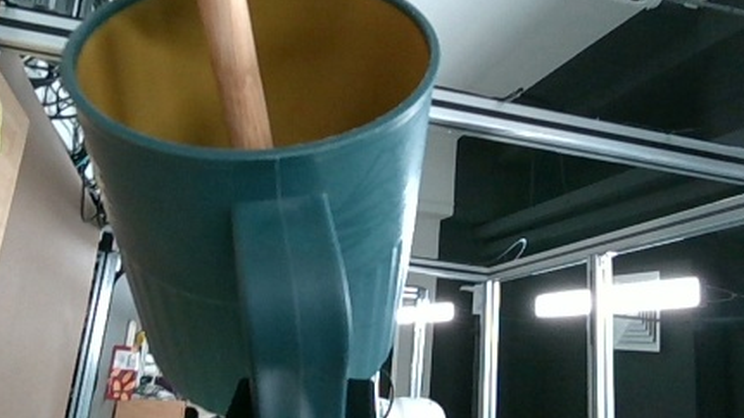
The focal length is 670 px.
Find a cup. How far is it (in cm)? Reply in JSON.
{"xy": [266, 254], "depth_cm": 11.2}
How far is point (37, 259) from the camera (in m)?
1.125
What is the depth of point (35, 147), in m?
1.007
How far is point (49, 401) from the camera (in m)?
1.464
